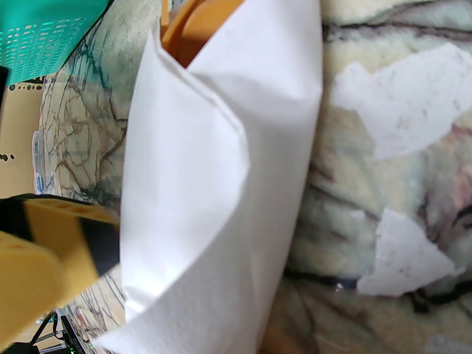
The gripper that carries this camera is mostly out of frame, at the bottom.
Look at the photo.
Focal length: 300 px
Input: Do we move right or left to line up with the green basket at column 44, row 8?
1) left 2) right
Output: 1
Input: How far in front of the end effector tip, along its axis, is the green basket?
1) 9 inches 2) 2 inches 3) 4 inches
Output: 3
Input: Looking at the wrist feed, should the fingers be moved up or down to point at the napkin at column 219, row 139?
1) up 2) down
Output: 1
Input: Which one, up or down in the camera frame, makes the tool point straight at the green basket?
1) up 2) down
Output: 1
